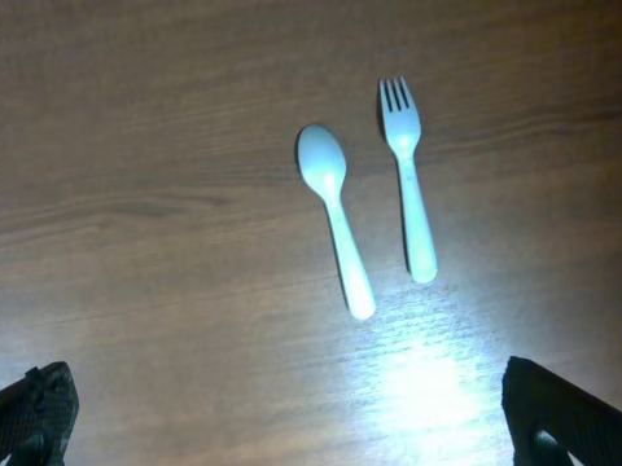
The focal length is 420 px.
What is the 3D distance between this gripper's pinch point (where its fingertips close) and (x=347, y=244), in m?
0.24

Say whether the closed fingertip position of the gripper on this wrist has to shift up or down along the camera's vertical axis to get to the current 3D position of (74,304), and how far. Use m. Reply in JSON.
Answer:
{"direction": "down", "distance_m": 0.024}

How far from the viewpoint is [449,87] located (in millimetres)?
318

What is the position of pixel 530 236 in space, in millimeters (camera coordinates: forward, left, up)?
(354, -177, -3)

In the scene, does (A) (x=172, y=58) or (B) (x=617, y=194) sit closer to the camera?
(A) (x=172, y=58)

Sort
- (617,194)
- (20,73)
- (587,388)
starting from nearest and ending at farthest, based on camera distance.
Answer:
(20,73), (617,194), (587,388)

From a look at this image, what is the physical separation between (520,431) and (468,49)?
291mm

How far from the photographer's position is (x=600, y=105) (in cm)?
33.3

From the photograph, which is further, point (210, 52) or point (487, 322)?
point (487, 322)

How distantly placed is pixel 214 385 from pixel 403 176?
0.772ft

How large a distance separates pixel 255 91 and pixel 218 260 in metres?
0.13

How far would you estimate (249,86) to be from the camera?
0.30 meters

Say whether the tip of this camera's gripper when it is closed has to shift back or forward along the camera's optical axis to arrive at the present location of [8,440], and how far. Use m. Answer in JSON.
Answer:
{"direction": "back", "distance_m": 0.025}

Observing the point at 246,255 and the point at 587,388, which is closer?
the point at 246,255

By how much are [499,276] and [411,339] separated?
0.09 metres

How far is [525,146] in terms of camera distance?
0.34 metres

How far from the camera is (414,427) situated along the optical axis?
0.39 metres

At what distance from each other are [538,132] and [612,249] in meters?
0.12

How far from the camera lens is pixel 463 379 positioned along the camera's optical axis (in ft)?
1.25

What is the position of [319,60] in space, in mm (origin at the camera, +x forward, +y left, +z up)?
(304, -6, 125)

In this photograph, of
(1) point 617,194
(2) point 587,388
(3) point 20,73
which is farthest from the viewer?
(2) point 587,388

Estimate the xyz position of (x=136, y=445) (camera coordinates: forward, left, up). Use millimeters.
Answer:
(366, 157, -192)

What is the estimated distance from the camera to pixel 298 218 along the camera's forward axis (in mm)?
330

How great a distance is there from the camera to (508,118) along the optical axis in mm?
328

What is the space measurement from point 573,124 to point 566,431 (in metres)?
0.32

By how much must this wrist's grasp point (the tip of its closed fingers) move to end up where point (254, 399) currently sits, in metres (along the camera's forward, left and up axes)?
(0.271, 0.042, -0.112)

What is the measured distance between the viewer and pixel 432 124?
0.32 meters
